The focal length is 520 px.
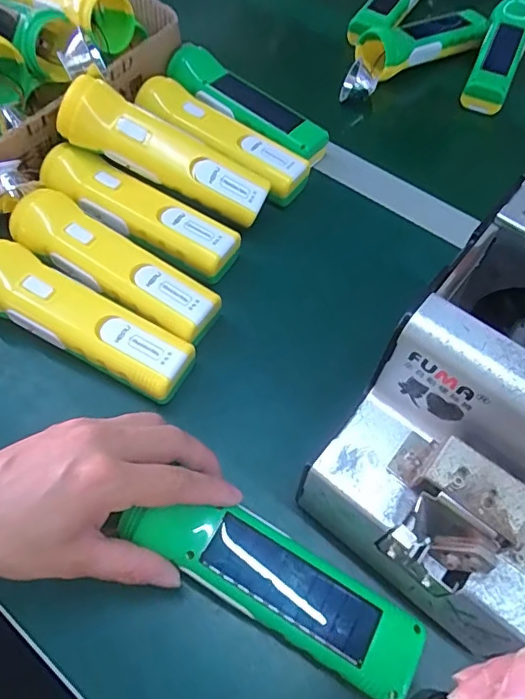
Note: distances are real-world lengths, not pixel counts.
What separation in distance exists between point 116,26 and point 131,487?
0.44 m

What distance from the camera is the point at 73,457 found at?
0.24m

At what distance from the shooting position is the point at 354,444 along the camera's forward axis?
0.858ft

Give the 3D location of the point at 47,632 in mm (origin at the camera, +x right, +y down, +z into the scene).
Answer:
(-117, 153, 293)

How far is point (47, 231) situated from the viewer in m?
0.36

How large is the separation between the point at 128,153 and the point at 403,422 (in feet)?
0.93

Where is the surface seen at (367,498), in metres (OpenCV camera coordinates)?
(0.049, 0.070, 0.250)

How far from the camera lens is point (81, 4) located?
0.43 m

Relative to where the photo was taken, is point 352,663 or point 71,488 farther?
point 352,663

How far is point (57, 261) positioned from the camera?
0.37 meters

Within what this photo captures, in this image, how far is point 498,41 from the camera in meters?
0.54

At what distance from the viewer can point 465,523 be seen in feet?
0.75

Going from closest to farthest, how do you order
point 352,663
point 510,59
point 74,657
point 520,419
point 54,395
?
point 520,419
point 352,663
point 74,657
point 54,395
point 510,59

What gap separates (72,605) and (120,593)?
0.03 m

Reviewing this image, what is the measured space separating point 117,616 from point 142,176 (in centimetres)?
30.3

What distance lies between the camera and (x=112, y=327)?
34.0 cm

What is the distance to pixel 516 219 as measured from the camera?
24.9cm

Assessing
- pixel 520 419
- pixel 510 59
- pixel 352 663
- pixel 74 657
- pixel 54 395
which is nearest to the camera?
pixel 520 419

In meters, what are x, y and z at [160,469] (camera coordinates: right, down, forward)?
(-0.051, 0.059, 0.261)

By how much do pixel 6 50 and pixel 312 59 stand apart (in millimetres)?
801

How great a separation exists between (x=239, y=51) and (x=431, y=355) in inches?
50.42

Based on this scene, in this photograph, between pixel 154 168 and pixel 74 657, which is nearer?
pixel 74 657
